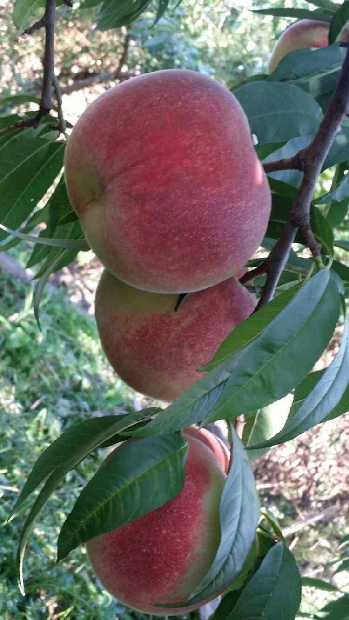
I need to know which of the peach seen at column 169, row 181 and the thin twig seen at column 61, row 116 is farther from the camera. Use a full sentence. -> Ranking the peach seen at column 169, row 181 and the thin twig seen at column 61, row 116 by depth, the farther comes out as the thin twig.
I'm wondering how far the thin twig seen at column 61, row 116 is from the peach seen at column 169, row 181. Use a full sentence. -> The distance separating the peach seen at column 169, row 181 and the thin twig seen at column 61, row 116 is roughly 5.7 inches.
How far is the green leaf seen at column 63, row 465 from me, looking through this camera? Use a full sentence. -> From the lens, the green leaf seen at column 63, row 465 is about 14.1 inches away.
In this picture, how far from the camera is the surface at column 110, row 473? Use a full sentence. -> The camera's distance to the surface at column 110, row 473 comes out to 13.3 inches.
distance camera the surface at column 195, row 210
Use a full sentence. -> From the lens, the surface at column 195, row 210 is about 12.8 inches away.
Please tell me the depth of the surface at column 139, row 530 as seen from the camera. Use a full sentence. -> The estimated depth of the surface at column 139, row 530 from the camera is 14.3 inches.
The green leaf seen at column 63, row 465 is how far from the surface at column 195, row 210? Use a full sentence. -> The 3D distance between the surface at column 195, row 210 and the green leaf seen at column 63, row 465 comes to 4.2 inches.
